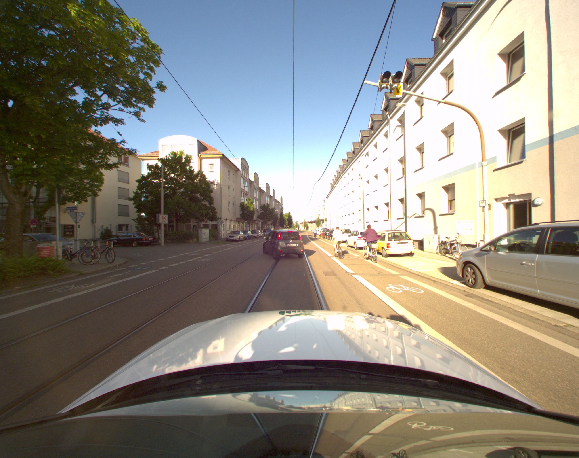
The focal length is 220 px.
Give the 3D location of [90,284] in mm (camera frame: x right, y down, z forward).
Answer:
(-5997, 1646, 6388)

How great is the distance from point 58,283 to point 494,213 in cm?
1584

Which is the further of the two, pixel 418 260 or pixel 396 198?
pixel 396 198

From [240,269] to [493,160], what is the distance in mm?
11096

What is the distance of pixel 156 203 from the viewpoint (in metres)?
26.1

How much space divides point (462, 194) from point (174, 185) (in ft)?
87.6

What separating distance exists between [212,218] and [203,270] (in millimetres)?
22525

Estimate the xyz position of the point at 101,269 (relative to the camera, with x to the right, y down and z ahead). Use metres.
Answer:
(-7.74, 1.65, 8.71)

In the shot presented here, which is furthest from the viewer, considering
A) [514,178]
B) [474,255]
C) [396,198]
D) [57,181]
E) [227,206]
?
[227,206]

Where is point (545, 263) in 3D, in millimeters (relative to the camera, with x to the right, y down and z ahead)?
(4546, 641, 3907)

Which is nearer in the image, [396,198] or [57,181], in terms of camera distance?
[57,181]

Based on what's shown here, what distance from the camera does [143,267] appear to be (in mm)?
8975

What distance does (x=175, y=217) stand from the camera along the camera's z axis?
91.4ft

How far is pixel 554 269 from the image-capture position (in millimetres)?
3767

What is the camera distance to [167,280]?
6.65 m

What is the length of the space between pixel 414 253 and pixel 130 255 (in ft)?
54.7

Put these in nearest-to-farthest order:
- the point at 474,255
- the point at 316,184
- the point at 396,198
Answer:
the point at 474,255 → the point at 396,198 → the point at 316,184

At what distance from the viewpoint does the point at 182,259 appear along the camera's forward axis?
11.6 meters

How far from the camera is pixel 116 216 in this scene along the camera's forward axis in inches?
1345

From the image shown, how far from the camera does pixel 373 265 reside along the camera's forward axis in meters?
9.49

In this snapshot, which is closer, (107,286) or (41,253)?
(107,286)

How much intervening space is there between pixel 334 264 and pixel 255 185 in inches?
1875

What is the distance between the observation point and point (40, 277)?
6.98 m
